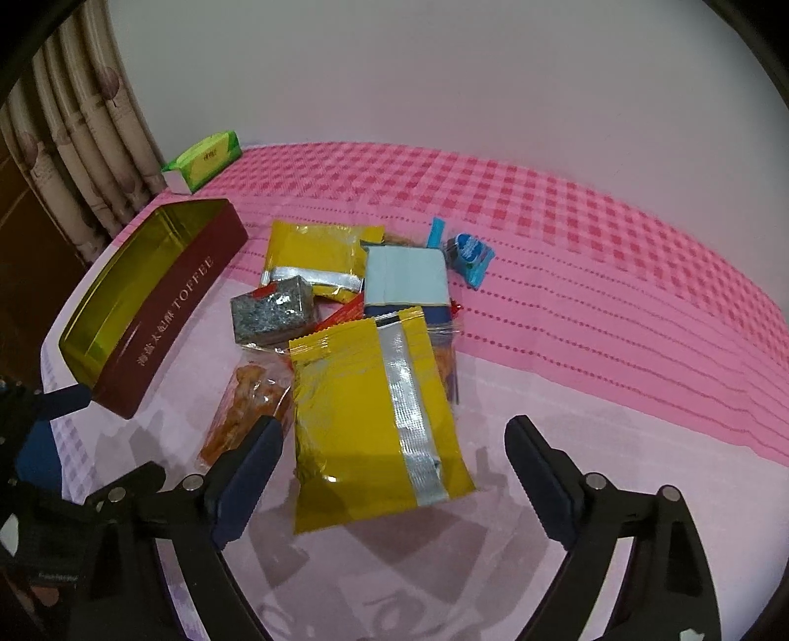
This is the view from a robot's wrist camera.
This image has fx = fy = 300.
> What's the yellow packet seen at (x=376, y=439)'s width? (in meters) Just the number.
0.064
